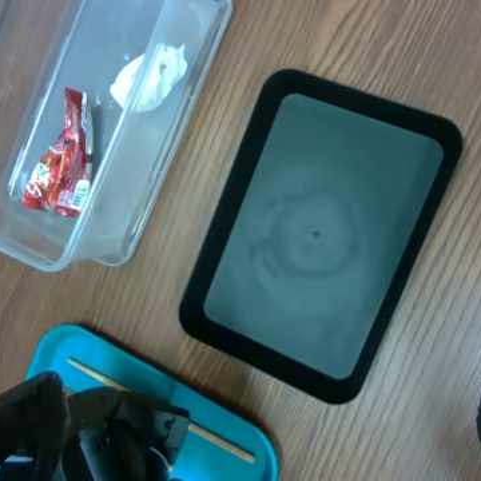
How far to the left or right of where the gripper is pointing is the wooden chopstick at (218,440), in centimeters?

left: 6 centimeters

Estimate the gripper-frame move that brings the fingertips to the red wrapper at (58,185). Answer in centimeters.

left: 23 centimeters, down: 7 centimeters, forward: 37 centimeters

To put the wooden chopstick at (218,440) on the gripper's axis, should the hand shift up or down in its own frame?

down

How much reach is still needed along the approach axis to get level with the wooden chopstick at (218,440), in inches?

10 inches

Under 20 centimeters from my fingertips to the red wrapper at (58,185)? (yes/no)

no

